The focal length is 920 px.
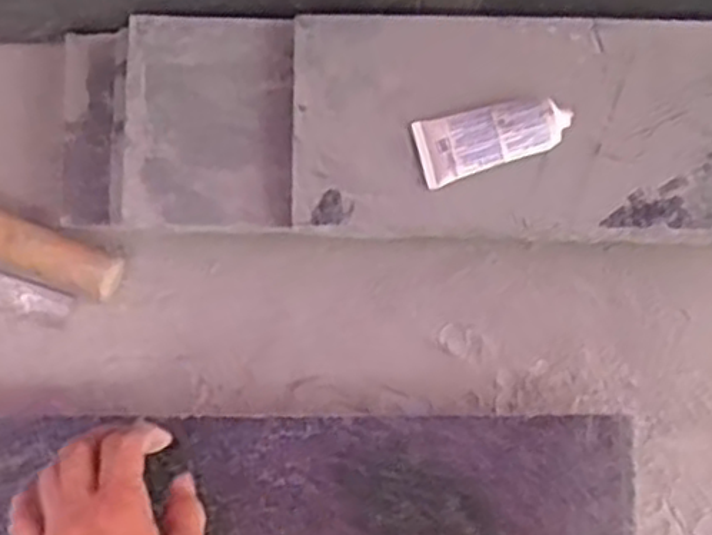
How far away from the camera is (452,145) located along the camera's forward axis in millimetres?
604

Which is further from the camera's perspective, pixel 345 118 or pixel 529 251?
pixel 529 251

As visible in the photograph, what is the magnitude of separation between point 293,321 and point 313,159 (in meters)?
0.125

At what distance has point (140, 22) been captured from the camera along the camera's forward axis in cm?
65.1

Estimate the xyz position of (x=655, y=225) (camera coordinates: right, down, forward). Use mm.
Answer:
(198, -27, 612)

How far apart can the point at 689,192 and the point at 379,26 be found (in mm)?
233

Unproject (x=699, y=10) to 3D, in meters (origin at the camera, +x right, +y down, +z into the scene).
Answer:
(0.243, -0.180, 0.665)

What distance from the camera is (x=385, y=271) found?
26.62 inches

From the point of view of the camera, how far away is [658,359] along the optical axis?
2.197ft

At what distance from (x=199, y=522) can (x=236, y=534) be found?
5.8cm

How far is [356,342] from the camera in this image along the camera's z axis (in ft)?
2.190

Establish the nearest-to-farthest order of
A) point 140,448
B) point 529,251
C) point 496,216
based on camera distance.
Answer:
point 140,448 < point 496,216 < point 529,251

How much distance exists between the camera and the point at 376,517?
0.599 m

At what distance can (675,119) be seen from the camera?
24.41 inches

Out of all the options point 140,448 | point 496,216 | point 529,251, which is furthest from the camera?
point 529,251

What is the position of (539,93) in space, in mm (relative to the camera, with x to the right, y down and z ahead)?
(120, -113, 612)

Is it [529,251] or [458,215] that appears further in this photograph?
[529,251]

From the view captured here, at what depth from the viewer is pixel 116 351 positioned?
66.6 cm

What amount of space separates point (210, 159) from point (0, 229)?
16.2 centimetres

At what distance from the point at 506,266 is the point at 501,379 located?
0.275ft

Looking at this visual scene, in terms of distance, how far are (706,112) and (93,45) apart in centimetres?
43.1

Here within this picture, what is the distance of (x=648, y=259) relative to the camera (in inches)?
26.75

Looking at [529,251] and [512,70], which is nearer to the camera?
[512,70]
